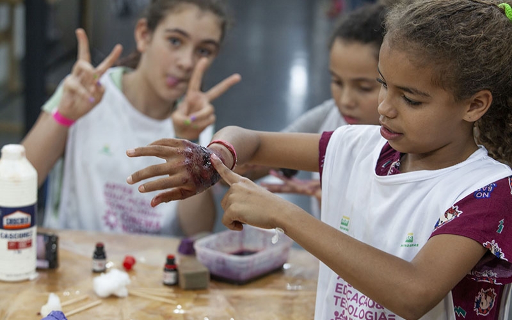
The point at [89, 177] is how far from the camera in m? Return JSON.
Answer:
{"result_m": 2.13}
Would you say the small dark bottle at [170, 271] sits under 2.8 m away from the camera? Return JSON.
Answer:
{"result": true}
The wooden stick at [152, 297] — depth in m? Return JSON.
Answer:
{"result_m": 1.57}
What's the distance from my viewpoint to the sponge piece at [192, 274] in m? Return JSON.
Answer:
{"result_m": 1.61}
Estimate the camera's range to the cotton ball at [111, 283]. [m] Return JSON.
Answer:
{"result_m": 1.56}
